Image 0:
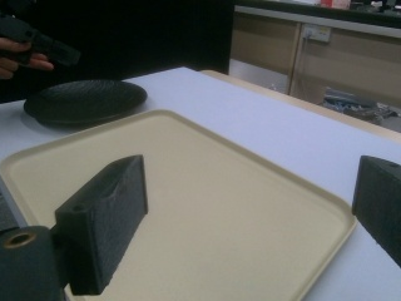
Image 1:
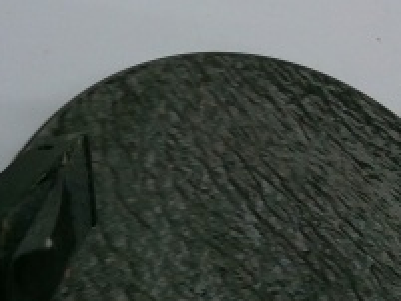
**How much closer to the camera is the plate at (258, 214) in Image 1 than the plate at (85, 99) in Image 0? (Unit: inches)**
14.9 in

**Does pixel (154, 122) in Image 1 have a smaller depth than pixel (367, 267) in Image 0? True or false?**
true

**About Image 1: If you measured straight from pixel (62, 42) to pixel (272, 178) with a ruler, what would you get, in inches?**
5.1 in

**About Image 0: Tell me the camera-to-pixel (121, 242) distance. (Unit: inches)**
3.2 in

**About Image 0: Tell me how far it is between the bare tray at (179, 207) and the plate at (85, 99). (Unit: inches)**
14.0 in

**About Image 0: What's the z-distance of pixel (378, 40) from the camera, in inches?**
43.3 in

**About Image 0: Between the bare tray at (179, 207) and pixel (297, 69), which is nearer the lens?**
the bare tray at (179, 207)

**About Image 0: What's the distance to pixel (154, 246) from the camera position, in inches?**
10.6 in

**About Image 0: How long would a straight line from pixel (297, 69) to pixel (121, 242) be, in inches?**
58.6 in

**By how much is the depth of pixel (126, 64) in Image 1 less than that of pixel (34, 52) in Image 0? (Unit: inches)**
9.6 in

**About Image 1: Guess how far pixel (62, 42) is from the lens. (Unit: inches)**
8.9 in

